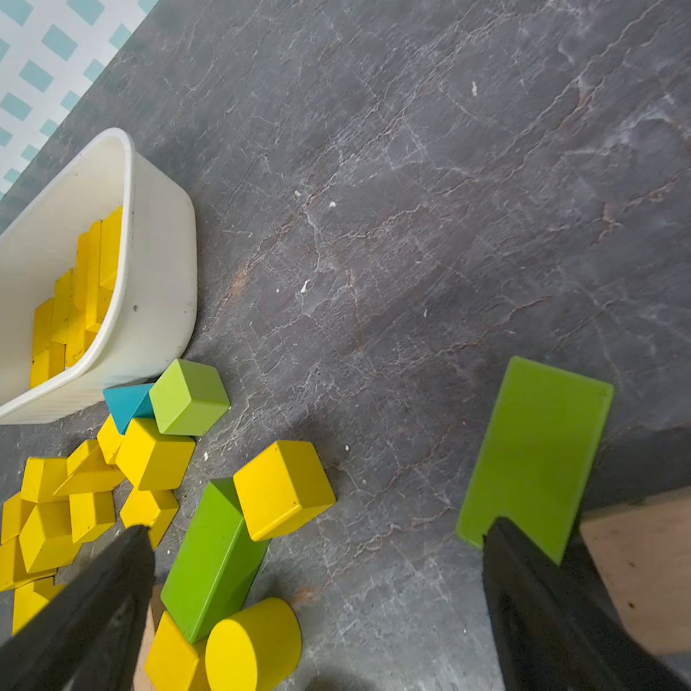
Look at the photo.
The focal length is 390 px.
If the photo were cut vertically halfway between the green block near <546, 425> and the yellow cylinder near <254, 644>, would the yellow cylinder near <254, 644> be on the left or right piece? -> Left
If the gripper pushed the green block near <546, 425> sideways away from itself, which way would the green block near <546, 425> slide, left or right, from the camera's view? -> Right
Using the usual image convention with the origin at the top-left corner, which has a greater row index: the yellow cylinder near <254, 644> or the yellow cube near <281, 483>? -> The yellow cylinder
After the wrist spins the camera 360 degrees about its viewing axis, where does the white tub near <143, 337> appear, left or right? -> Left
